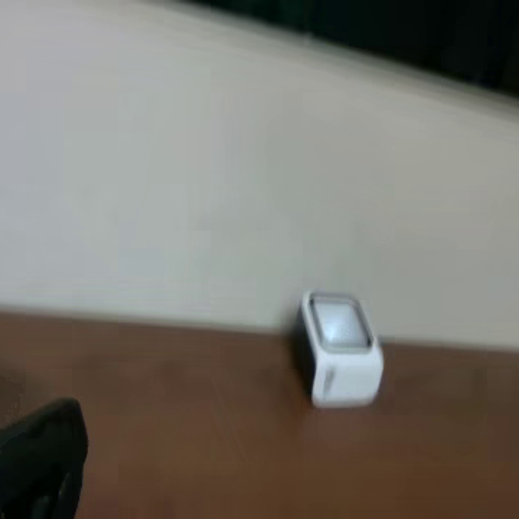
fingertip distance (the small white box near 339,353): 44.0cm
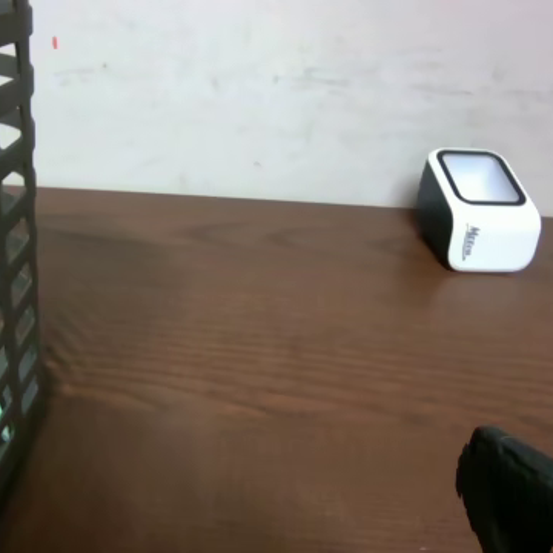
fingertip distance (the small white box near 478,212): 44.2cm
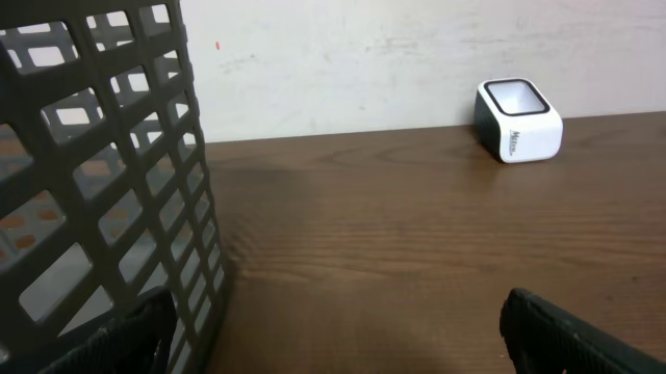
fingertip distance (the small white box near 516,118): 44.1cm
